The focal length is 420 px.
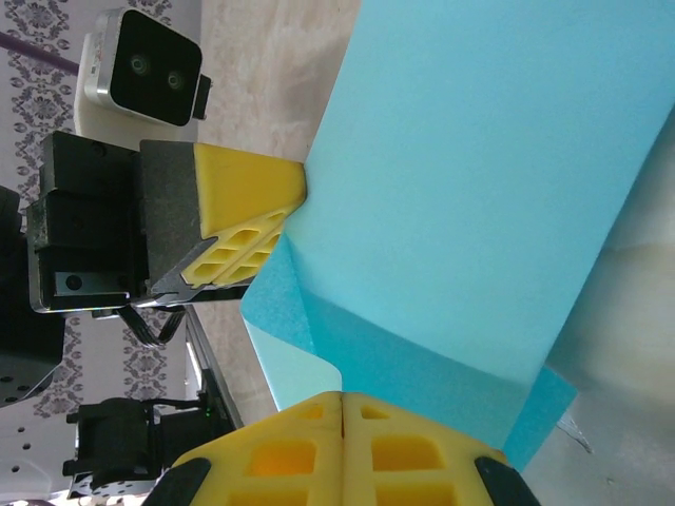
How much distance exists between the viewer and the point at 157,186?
0.499ft

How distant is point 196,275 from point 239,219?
34 millimetres

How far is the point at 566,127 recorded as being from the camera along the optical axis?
90 mm

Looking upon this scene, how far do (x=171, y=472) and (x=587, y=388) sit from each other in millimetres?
94

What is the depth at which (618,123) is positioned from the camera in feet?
0.275

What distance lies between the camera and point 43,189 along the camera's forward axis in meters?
0.157

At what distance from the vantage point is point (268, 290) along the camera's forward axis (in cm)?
14.2

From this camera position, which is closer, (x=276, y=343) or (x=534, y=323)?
(x=534, y=323)

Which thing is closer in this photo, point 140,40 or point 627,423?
point 627,423

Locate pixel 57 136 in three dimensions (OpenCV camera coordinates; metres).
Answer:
(-0.105, -0.045, 0.153)

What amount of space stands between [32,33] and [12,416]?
56.7cm

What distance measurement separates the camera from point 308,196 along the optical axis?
0.482 ft

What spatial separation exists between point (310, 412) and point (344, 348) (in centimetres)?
4.4

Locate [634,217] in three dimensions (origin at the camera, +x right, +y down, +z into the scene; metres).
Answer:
(0.065, -0.009, 0.090)

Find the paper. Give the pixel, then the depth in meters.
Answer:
[476,179], 0.104 meters

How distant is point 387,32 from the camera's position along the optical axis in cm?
12.2

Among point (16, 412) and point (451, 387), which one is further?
point (16, 412)

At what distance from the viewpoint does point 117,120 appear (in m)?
0.187
